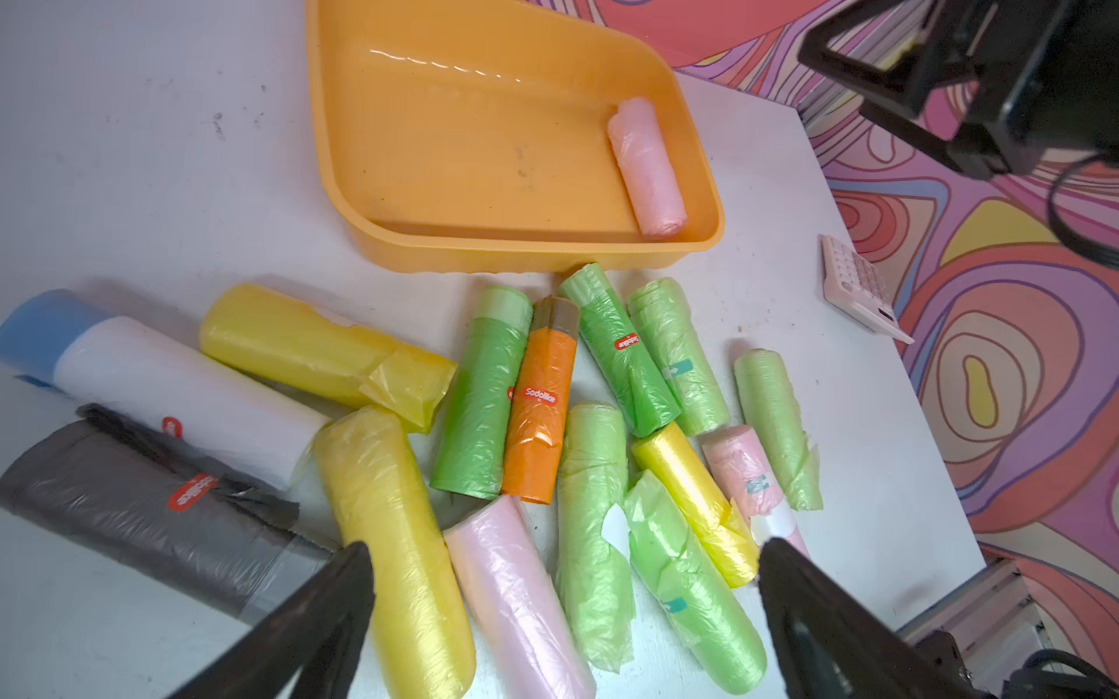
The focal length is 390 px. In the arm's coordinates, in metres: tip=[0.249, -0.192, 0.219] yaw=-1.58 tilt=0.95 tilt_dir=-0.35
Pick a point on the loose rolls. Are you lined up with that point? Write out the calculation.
Loose rolls: pixel (594, 471)
Where the gripper would land if lowered vertically: (441, 539)
Offset right in the image ≈ 0.099 m
Offset up in the image ≈ 0.040 m
Image right, in the arm's axes = (cos(yaw), sin(yaw)) = (cos(-1.58), sin(-1.58)) = (-0.009, -1.000)
Image up, in the arm's axes = (-sin(yaw), cos(yaw)) = (1.000, -0.009)
Move = offset right · image right + offset up · image up = 0.099 · (-0.009, -1.000) + 0.040 · (1.000, -0.009) = (0.039, -0.099) m
Goal = tip + move = (0.249, -0.192) + (0.039, -0.099) = (0.288, -0.291) m
Distance to move = √(0.039² + (-0.099)²) = 0.106 m
Lined up (within 0.02 m)? 0.106 ≥ 0.02, so no
